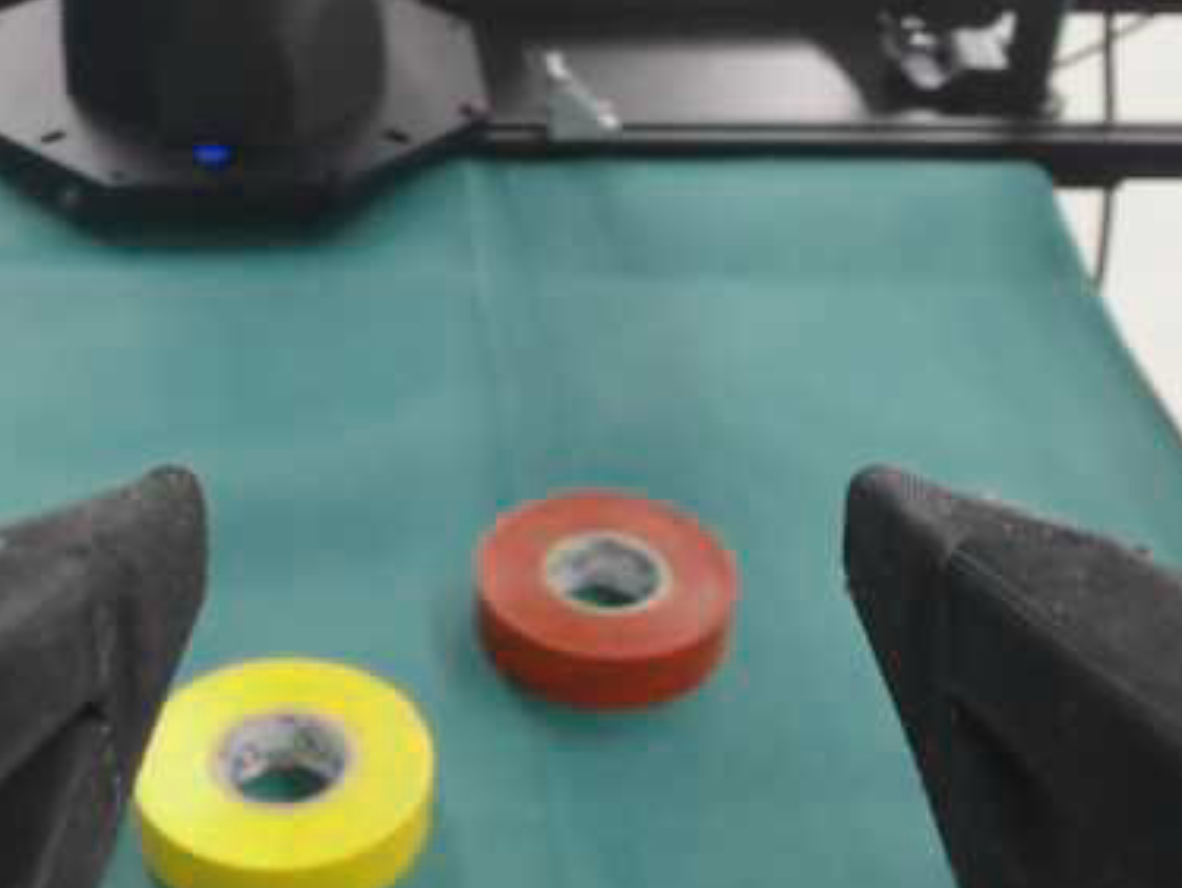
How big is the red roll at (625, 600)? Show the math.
Real span: about 7.3 cm
Endpoints: (478, 600), (734, 600)
Apparent span = 734 - 478 = 256 px
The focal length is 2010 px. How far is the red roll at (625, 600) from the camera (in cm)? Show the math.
Distance = focal length * real span / apparent span = 2010 * 7.3 / 256 = 57.3 cm
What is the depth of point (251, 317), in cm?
70.8
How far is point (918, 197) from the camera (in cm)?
81.3
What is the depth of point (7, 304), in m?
0.706
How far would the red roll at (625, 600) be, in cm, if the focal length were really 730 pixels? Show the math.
Distance = focal length * real span / apparent span = 730 * 7.3 / 256 = 20.8 cm
